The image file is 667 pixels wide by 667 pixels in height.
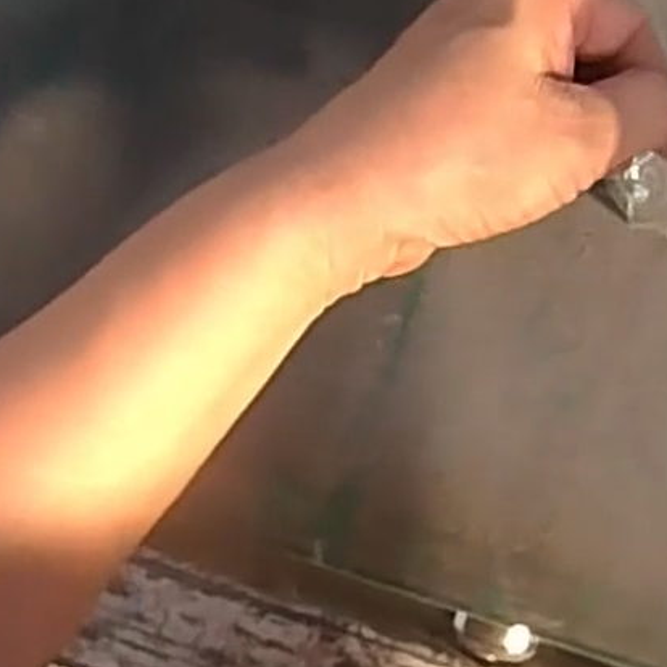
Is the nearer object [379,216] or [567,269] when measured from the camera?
[379,216]

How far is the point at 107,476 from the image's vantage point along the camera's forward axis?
271 millimetres

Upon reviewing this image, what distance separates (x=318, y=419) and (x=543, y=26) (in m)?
0.17

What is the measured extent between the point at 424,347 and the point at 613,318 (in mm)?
68

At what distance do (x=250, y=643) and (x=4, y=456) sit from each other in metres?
0.17

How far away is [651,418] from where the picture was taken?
38.9 cm

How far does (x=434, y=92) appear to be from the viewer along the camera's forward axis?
0.897 ft

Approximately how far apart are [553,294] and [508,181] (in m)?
0.12

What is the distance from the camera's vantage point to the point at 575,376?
387mm

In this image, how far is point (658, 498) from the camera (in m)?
0.39

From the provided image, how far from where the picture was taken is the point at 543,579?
393 millimetres

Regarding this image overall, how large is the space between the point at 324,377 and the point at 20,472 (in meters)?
0.15

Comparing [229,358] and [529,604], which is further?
[529,604]

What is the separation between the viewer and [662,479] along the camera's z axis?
0.39 meters

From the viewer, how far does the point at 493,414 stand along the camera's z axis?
0.39 meters

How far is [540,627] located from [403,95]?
210 millimetres

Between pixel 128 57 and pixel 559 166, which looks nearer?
pixel 559 166

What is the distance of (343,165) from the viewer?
0.27 m

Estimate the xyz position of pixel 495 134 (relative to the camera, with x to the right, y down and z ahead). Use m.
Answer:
(0.040, -0.049, 0.272)

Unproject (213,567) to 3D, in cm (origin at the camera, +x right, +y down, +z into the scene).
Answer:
(-4.2, 8.3, 40.6)

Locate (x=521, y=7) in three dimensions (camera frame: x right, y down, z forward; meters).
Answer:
(0.047, -0.082, 0.280)
